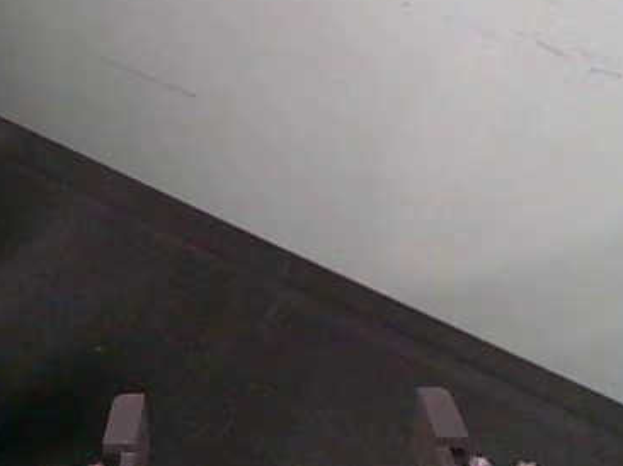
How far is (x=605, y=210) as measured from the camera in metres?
0.665

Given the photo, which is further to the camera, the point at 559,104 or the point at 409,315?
the point at 559,104

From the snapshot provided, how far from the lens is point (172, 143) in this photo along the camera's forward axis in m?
0.755

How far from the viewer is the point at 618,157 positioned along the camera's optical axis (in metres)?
0.639

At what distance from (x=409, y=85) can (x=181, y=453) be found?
474mm

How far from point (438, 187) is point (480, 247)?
76 millimetres

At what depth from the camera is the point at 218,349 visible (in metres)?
0.337

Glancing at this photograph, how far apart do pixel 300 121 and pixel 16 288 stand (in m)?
0.438

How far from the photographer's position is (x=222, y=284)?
377 mm

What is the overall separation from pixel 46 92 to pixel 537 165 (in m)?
0.547

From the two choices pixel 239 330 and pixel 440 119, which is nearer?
pixel 239 330

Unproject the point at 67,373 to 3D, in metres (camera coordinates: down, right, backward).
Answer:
(0.062, -0.107, -0.291)

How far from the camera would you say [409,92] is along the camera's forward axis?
669 mm

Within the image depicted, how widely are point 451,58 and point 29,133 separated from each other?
0.396 meters

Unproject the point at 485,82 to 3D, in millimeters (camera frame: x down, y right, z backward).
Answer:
(-142, 163, -641)

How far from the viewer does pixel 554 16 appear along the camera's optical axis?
599mm

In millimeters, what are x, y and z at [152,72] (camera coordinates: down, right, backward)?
(-179, -177, -721)

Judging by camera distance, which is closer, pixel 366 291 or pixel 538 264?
pixel 366 291

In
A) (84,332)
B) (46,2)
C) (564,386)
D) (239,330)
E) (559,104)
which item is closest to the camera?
(84,332)

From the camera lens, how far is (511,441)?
365 millimetres

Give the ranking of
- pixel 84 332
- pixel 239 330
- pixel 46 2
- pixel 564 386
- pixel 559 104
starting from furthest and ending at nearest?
pixel 46 2, pixel 559 104, pixel 564 386, pixel 239 330, pixel 84 332

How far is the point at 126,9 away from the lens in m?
0.693

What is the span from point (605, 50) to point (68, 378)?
0.527 meters
